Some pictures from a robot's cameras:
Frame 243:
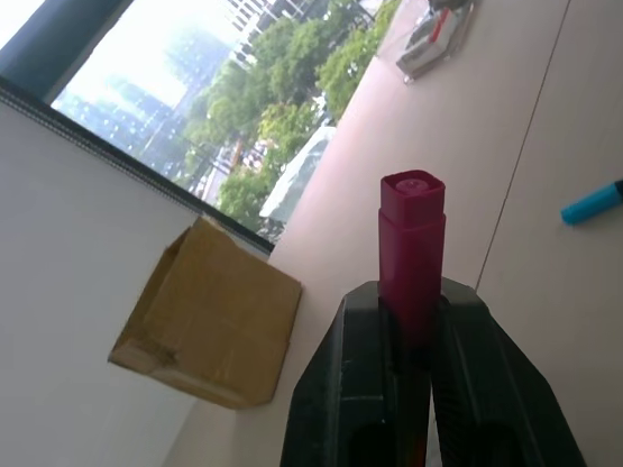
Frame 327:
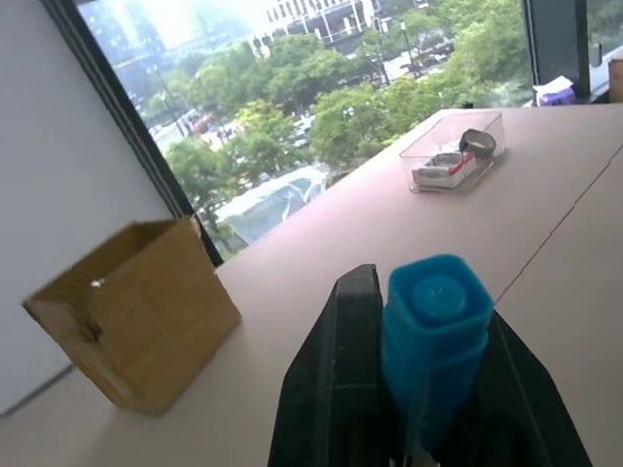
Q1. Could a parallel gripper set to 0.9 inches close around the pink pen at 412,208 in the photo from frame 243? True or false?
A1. true

